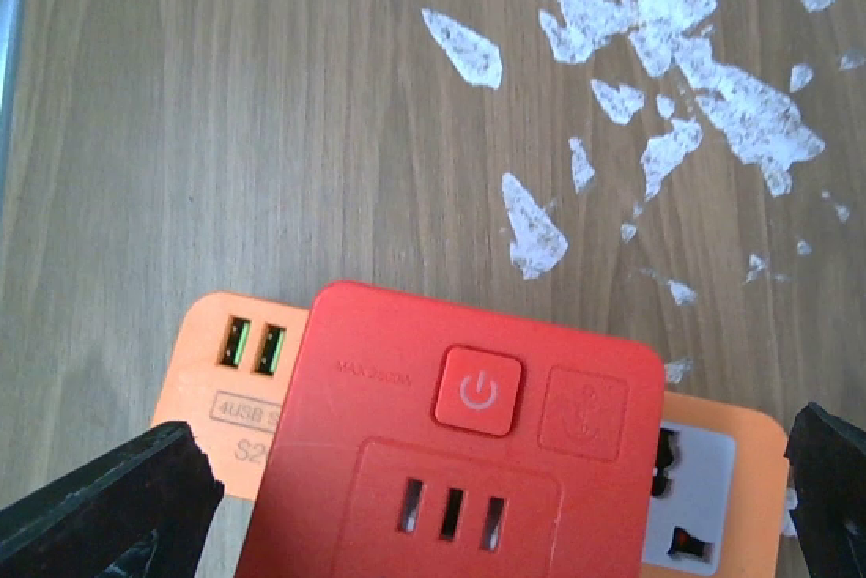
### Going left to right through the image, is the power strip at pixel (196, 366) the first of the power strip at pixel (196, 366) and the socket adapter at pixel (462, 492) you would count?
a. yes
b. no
a

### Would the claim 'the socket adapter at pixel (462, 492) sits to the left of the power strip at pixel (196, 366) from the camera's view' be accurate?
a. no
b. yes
a

